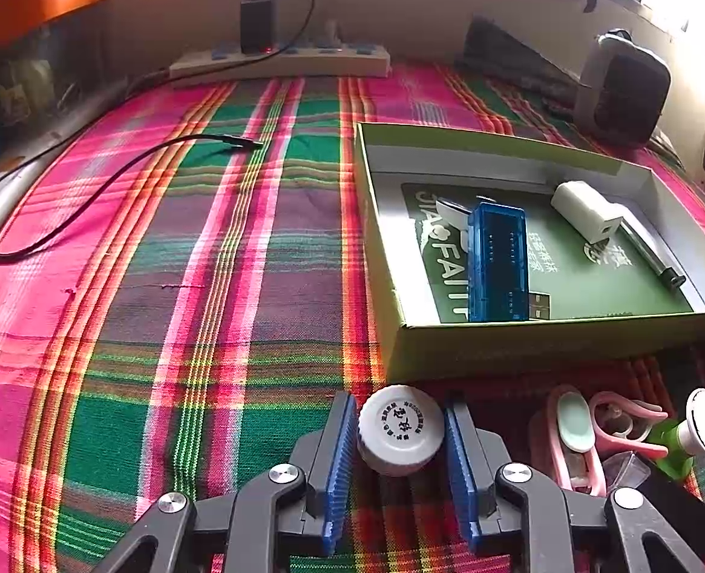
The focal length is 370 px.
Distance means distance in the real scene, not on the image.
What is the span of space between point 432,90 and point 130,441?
1.329 feet

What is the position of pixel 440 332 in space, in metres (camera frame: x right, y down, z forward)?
(0.026, 0.014, 0.109)

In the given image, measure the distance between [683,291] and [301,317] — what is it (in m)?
0.25

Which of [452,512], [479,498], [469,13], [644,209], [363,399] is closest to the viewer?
[479,498]

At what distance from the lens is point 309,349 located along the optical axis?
14.2 centimetres

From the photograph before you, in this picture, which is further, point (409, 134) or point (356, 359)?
point (409, 134)

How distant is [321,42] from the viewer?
1.260 ft

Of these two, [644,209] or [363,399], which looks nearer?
[363,399]

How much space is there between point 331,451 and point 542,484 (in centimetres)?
5.2

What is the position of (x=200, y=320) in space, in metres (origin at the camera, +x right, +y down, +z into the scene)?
(-0.066, 0.014, 0.150)

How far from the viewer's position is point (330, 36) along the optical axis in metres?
0.38

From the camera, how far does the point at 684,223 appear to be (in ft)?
0.63

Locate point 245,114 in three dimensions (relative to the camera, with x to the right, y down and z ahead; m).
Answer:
(-0.095, -0.149, 0.291)

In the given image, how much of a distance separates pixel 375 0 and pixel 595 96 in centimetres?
30.4

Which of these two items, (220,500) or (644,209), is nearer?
(220,500)

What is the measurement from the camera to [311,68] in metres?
0.37

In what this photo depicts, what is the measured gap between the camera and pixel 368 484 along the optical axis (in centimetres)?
11.0

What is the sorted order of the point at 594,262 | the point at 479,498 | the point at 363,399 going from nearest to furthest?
the point at 479,498
the point at 363,399
the point at 594,262

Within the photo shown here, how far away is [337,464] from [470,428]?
0.122 feet

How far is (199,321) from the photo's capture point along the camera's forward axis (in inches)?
5.89

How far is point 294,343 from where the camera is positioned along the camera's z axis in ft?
0.47

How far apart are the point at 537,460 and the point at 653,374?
0.09m

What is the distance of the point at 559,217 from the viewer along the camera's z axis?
0.21m
